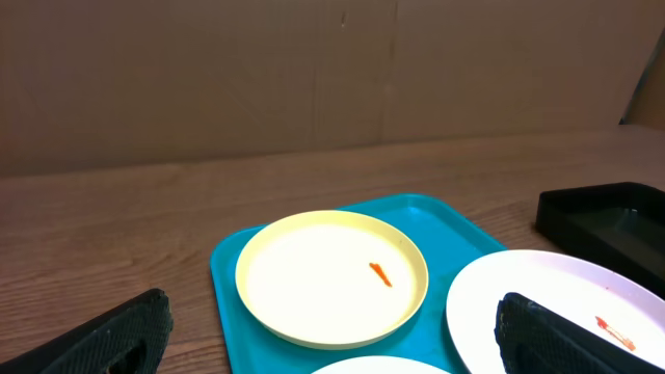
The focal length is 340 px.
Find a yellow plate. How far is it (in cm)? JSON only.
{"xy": [331, 275], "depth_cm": 34.2}
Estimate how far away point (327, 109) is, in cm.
61.4
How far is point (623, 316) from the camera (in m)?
0.287
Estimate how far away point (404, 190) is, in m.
0.513
